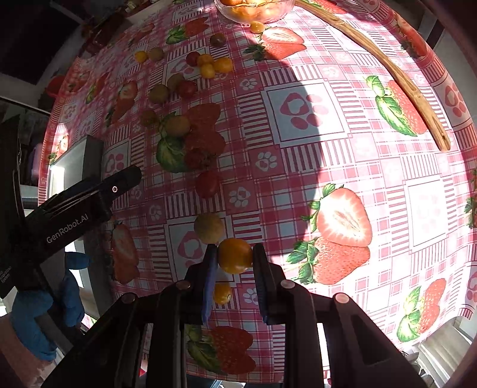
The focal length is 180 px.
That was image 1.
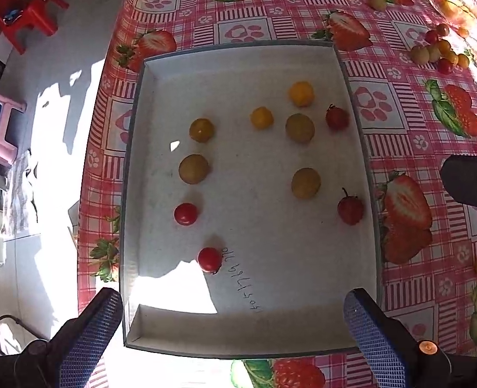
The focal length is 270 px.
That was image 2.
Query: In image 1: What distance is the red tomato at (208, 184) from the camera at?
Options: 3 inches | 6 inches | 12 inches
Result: 6 inches
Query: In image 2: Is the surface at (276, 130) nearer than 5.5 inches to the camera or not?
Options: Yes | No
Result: No
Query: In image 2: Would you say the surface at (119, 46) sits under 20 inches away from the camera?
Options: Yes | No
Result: Yes
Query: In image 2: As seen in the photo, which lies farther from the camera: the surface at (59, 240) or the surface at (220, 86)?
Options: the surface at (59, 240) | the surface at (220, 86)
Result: the surface at (59, 240)
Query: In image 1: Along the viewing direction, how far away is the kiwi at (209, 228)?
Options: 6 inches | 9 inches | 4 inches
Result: 6 inches
